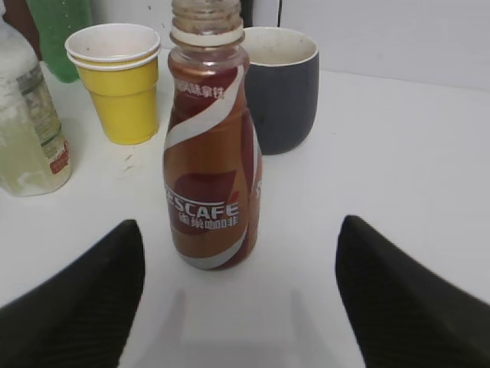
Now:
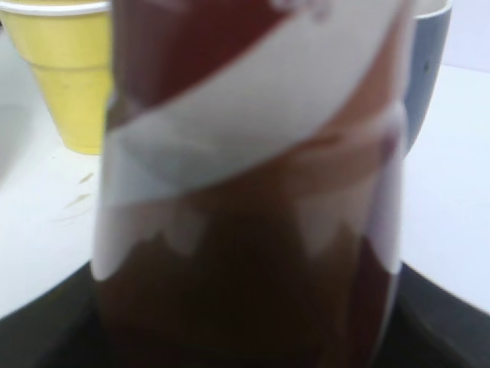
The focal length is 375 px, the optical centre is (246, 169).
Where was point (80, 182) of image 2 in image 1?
[125, 160]
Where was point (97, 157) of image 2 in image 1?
[133, 146]
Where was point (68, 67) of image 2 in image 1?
[117, 95]
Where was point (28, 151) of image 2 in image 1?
[88, 146]
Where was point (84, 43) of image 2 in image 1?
[126, 82]
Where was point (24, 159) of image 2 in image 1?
[87, 150]
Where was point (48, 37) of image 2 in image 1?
[108, 81]
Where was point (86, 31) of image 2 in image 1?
[127, 76]
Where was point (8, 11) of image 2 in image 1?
[86, 68]
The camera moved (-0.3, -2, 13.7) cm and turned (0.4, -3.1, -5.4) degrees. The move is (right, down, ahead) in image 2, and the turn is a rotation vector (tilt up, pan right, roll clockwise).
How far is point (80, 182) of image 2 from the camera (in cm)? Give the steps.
In image 1: (125, 160)
Lens distortion: small
Corrected for the turn = (125, 160) rotated by (-0.4, 3.1, 5.4) degrees = (148, 153)
Shift in x = 148 - 80 = 68 px
Pixels from centre = 148 - 246 = -98 px
Depth = (focal length * move right - pixels from centre * move ahead) / shift = (375 * (-0.3) - (-98) * 13.7) / 68 = (-112.5 - (-1342.6)) / 68 = 1230.1 / 68 = 18.1 cm
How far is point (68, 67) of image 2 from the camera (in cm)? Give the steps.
In image 1: (117, 95)
Lens distortion: small
Corrected for the turn = (117, 95) rotated by (-0.4, 3.1, 5.4) degrees = (147, 88)
Shift in x = 147 - 68 = 79 px
Pixels from centre = 147 - 246 = -99 px
Depth = (focal length * move right - pixels from centre * move ahead) / shift = (375 * (-0.3) - (-99) * 13.7) / 79 = (-112.5 - (-1356.3)) / 79 = 1243.8 / 79 = 15.7 cm
